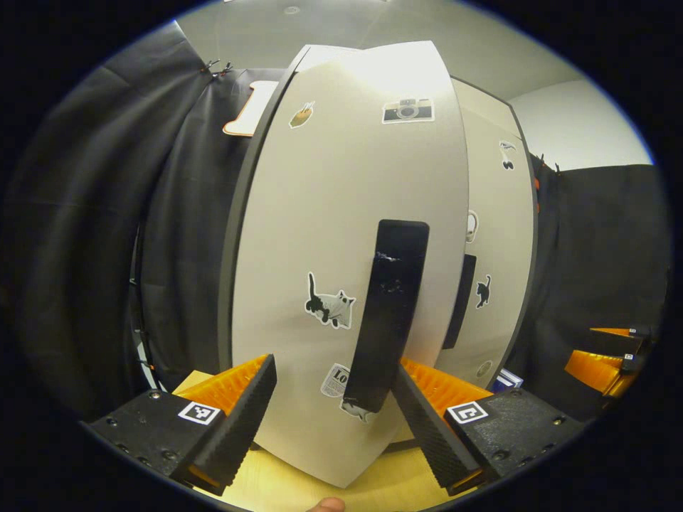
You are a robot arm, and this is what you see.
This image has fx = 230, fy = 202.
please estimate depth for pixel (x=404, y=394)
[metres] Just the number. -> 0.094
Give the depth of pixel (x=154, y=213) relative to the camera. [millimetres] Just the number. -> 525
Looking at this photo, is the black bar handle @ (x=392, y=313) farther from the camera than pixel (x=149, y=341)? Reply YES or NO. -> NO
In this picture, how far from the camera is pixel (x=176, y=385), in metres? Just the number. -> 0.552
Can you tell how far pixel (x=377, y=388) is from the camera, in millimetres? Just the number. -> 113
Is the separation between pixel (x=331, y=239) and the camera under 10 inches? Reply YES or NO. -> YES
